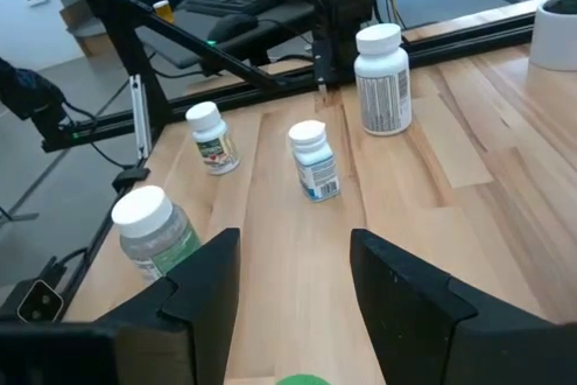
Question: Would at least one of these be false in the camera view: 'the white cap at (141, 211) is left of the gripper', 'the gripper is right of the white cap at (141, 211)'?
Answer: no

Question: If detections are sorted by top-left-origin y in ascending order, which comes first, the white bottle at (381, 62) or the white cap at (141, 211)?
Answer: the white bottle

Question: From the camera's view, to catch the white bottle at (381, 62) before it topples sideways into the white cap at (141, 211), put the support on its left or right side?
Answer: left

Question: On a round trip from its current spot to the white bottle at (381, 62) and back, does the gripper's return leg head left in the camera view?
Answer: yes

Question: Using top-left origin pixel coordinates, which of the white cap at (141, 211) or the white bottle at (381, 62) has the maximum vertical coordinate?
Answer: the white cap

